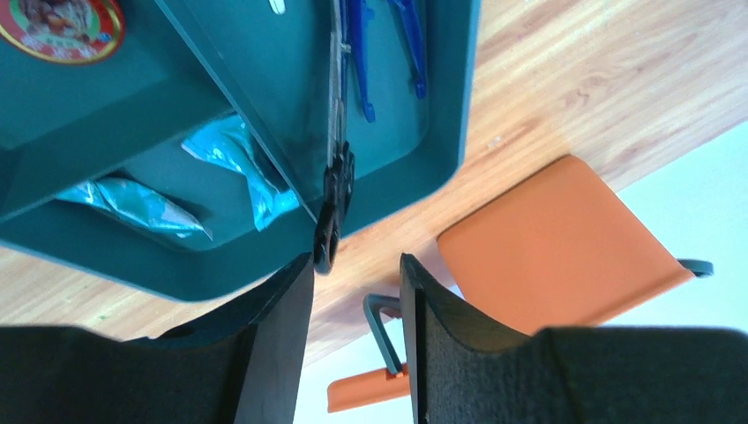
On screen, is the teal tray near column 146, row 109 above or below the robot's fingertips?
The teal tray near column 146, row 109 appears above the robot's fingertips in the shot.

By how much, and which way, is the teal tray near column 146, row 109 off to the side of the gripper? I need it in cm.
The horizontal offset in the image from the tool tip to the teal tray is 6.1 cm to the left.

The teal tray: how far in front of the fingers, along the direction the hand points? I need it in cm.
The teal tray lies ahead of the gripper tips, along the gripper axis, by 1.4 cm.

